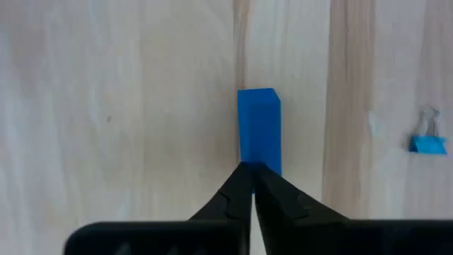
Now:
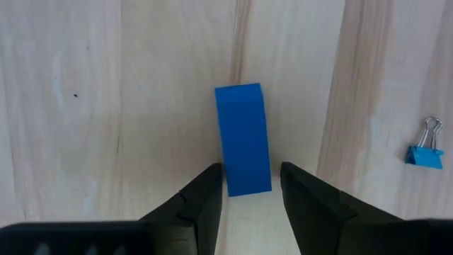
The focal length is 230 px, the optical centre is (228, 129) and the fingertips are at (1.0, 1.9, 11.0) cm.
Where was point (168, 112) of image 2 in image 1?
[185, 123]
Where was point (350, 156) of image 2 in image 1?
[353, 149]
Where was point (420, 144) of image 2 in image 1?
[421, 133]
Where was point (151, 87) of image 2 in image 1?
[168, 103]
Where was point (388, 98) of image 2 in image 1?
[383, 95]
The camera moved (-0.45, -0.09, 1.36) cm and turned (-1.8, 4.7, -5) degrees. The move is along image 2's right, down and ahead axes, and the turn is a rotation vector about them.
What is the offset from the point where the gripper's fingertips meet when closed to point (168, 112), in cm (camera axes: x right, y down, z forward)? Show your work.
In image 1: (185, 123)
Lens distortion: small
Corrected for the turn = (185, 123) rotated by (1.8, -4.7, 5) degrees = (166, 111)
Disparity in x = 166 - 168 = -2 px, too small to triangulate
Estimated depth ≈ 9.8 cm
Right of the camera = (x - centre x) · depth / focal length = (168 - 228) · 9.8 / 230 = -2.6 cm
Down from the camera = (y - centre y) · depth / focal length = (112 - 129) · 9.8 / 230 = -0.7 cm
Offset = (right, down, depth) - fingertips = (-2.6, -0.7, 9.8) - (1.0, 1.9, 11.0) = (-3.6, -2.6, -1.2) cm
Would the fingertips close on that exact spot? no
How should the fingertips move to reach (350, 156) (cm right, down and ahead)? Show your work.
In image 1: (353, 149)
Lens distortion: small
Corrected for the turn = (353, 149) rotated by (1.8, -4.7, 5) degrees = (327, 151)
Disparity in x = 327 - 350 = -23 px
Pixels from centre = 327 - 228 = 99 px
Depth = (focal length · move right - pixels from centre · move ahead) / disparity = (230 · (-0.45) - 99 · 1.36) / (-23) = (-103.5 - 134.64) / (-23) = -238.14 / (-23) = 10.4 cm
Right of the camera = (x - centre x) · depth / focal length = (350 - 228) · 10.4 / 230 = 5.5 cm
Down from the camera = (y - centre y) · depth / focal length = (156 - 129) · 10.4 / 230 = 1.2 cm
Offset = (right, down, depth) - fingertips = (5.5, 1.2, 10.4) - (1.0, 1.9, 11.0) = (4.5, -0.7, -0.6) cm
Would the fingertips close on that exact spot? maybe
